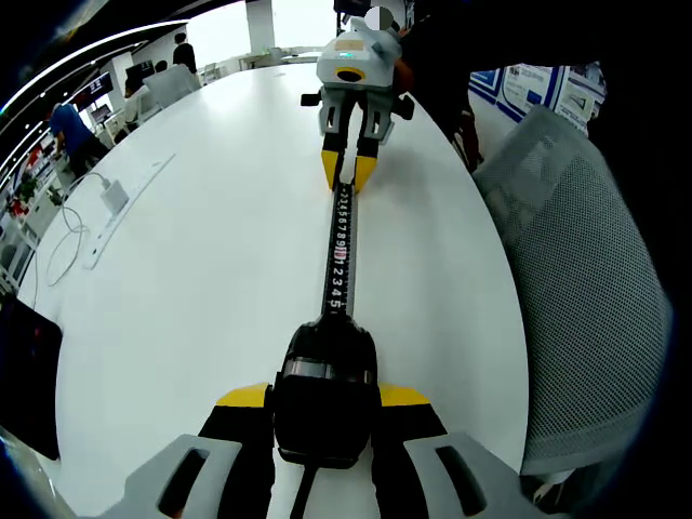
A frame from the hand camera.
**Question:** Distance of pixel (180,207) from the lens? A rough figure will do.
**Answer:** 26 centimeters

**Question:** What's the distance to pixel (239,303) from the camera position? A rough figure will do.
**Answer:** 19 centimeters

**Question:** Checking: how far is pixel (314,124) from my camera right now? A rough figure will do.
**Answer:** 39 centimeters

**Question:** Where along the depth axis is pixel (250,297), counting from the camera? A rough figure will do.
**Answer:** 20 centimeters

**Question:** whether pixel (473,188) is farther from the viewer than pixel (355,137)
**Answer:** no

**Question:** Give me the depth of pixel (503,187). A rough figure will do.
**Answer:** 27 centimeters

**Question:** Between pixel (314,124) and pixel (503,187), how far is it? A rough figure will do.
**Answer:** 37 centimeters

